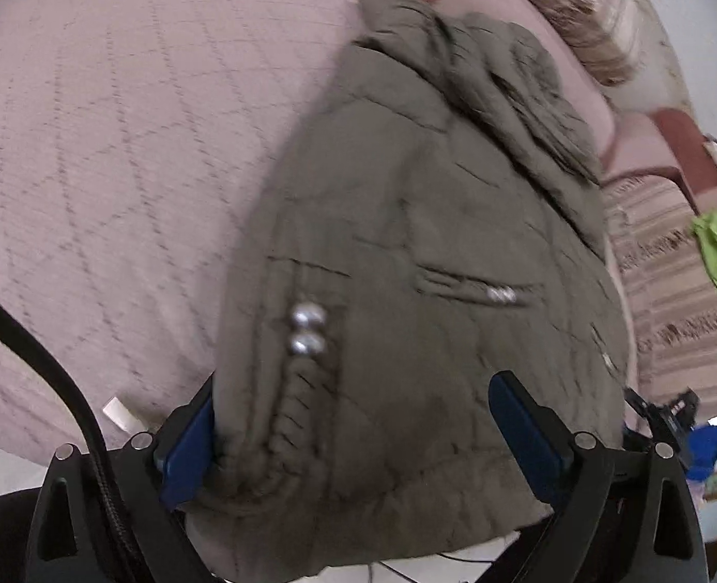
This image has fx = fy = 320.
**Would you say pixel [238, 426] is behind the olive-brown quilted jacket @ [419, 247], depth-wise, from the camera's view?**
No.

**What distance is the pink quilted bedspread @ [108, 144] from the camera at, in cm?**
9.8

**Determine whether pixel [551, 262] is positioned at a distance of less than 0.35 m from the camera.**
Yes.

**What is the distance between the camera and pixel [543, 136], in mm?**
275

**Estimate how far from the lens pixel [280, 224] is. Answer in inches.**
4.3

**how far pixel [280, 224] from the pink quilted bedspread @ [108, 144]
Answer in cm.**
9.4

